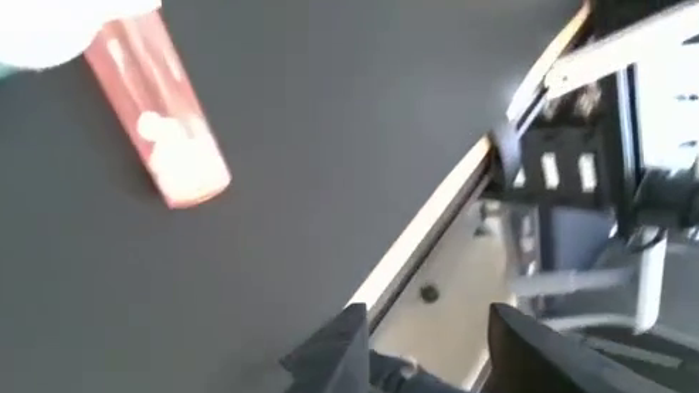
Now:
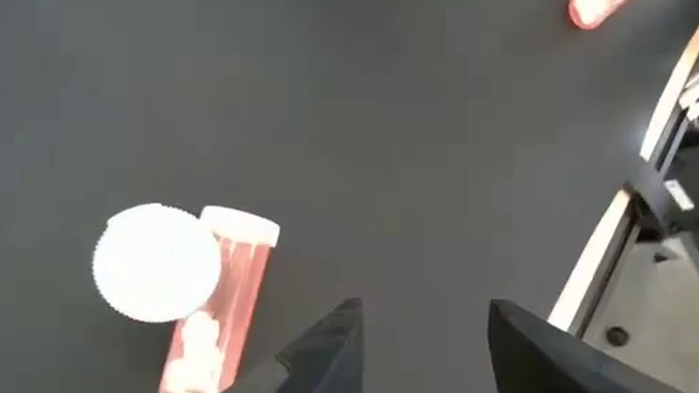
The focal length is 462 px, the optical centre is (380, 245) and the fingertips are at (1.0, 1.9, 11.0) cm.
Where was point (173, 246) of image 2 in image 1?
out of view
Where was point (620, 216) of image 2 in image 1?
[475, 165]
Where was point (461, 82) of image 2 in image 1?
out of view
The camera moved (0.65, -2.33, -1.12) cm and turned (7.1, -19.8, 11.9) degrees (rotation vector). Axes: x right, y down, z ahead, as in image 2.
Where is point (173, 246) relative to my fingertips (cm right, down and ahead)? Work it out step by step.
Same point in image 1: out of view, so can't triangulate
Depth by eye ≈ 10.0 cm
Right of the camera = (x - centre x) × depth / focal length = (173 - 380) × 10.0 / 462 = -4.5 cm
Down from the camera = (y - centre y) × depth / focal length = (246 - 245) × 10.0 / 462 = 0.0 cm
Offset = (right, down, depth) - fingertips = (-4.5, 0.0, 10.0) - (1.0, 1.9, 11.0) = (-5.5, -1.9, -1.0) cm
Between the fingers? no
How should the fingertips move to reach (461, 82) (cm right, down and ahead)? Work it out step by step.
Same point in image 1: out of view, so can't triangulate
Depth by eye ≈ 23.3 cm
Right of the camera = (x - centre x) × depth / focal length = (461 - 380) × 23.3 / 462 = 4.1 cm
Down from the camera = (y - centre y) × depth / focal length = (82 - 245) × 23.3 / 462 = -8.2 cm
Offset = (right, down, depth) - fingertips = (4.1, -8.2, 23.3) - (1.0, 1.9, 11.0) = (3.1, -10.1, 12.3) cm
Between the fingers? no
